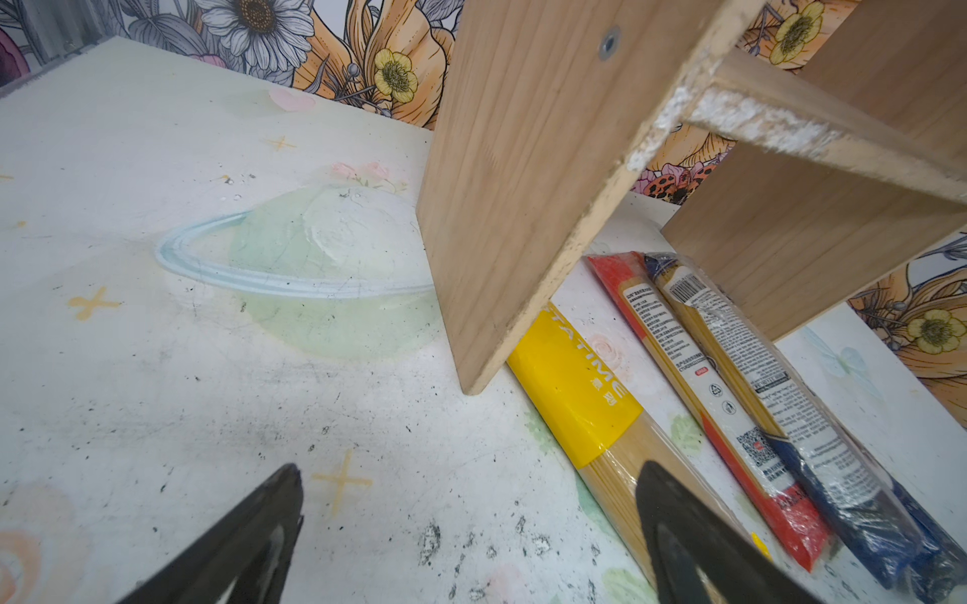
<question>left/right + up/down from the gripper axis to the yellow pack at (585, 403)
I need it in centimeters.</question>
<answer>8.4 cm to the right; 8.9 cm down</answer>
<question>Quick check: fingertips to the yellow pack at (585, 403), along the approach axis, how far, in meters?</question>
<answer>around 0.121 m</answer>
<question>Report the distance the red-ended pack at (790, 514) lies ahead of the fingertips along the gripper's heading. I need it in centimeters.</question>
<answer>around 9.2 cm</answer>
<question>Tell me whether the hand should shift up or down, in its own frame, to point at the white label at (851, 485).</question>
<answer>down</answer>
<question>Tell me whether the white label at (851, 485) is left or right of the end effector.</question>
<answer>right</answer>
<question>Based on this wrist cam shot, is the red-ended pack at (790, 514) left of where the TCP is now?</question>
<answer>no</answer>
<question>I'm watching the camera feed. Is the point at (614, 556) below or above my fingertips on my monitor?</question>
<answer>below</answer>
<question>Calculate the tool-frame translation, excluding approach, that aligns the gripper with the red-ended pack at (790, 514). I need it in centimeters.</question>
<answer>24.0 cm to the right; 16.5 cm down</answer>
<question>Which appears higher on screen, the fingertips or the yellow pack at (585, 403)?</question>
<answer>the yellow pack at (585, 403)</answer>
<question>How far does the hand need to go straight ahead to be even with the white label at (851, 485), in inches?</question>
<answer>around 3.9 in</answer>
